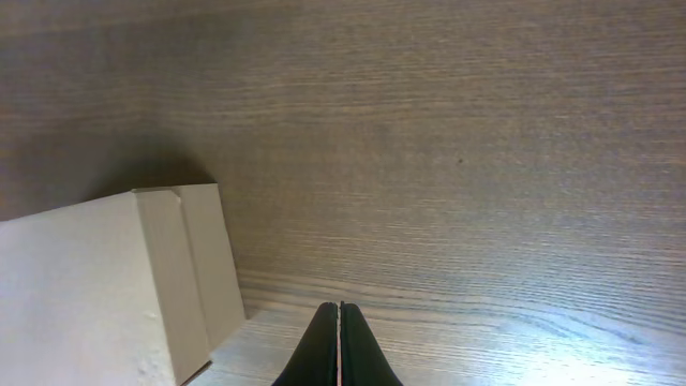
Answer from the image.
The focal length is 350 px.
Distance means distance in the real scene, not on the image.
Operator: How far would I have to move to get from the point at (642,124) to the point at (370,228) in a straight line?
Robot: roughly 21.4 cm
Operator: How far from the point at (619,153) is the point at (143,161)?
Robot: roughly 40.9 cm
Operator: What's the camera depth reading for the point at (209,290)?
Robot: roughly 28.5 cm
Operator: Distance of the point at (370,228) from camera < 74 cm? True or false?
Robot: true
